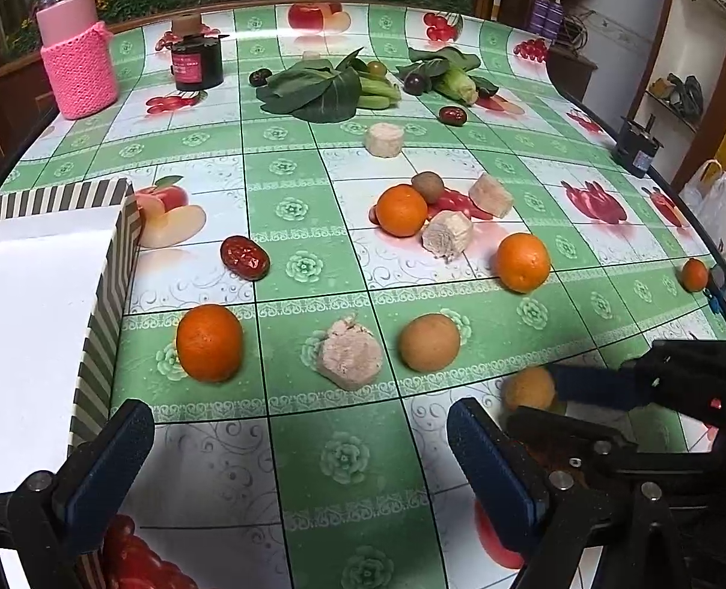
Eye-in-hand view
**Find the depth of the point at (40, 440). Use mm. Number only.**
106

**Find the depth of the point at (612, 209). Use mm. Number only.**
305

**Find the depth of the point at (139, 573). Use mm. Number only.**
88

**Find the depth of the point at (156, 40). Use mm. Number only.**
374

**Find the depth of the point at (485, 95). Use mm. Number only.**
411

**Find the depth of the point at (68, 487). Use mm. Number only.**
54

